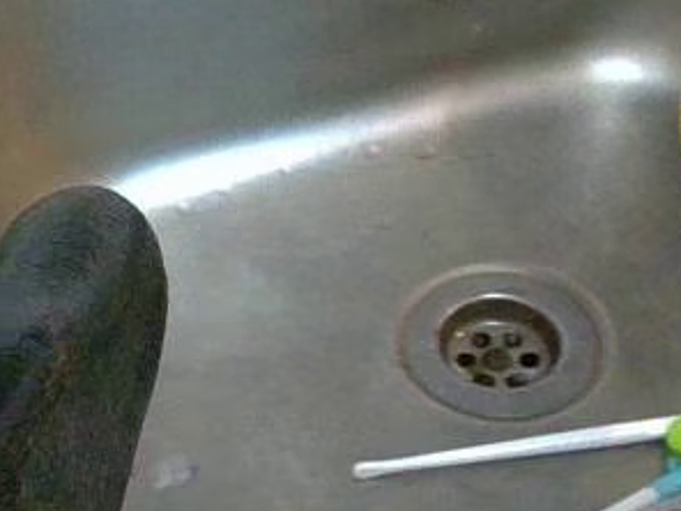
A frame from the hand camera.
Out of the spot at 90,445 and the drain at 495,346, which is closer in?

the spot at 90,445

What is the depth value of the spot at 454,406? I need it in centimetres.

35.7 cm

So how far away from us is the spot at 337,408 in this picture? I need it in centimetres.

35.7 cm

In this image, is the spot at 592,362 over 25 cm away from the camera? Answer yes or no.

yes

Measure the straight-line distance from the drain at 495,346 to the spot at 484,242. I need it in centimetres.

5.6 cm

